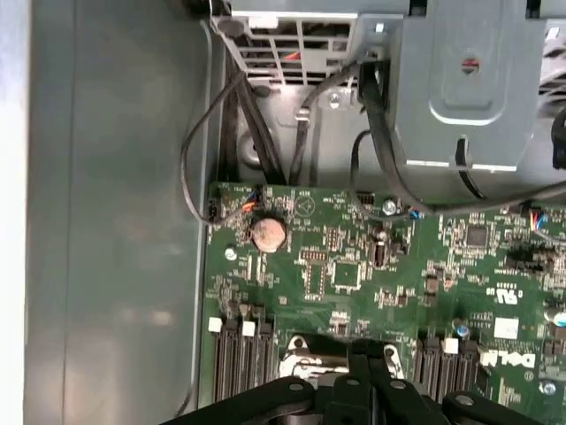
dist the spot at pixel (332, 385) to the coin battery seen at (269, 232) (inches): 4
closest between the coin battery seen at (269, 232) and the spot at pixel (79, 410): spot at pixel (79, 410)
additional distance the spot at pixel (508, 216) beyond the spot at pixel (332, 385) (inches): 3
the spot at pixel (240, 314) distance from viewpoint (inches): 9
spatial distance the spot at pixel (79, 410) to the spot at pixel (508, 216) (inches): 9
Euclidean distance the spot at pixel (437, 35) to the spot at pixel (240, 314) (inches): 7
